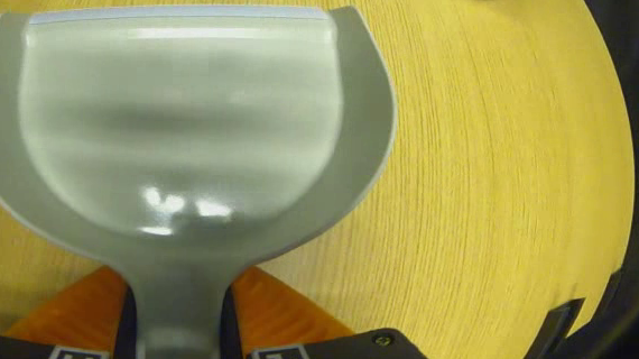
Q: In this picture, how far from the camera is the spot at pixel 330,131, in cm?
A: 18.4 centimetres from the camera.
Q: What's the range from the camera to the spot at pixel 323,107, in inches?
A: About 7.3 inches.
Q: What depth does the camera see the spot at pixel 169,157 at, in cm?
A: Close to 15.9 centimetres.
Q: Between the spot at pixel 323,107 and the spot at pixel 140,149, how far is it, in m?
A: About 0.096 metres, straight-line.
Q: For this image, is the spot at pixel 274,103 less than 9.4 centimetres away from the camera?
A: no
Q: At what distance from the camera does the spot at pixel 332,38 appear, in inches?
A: Approximately 7.4 inches.
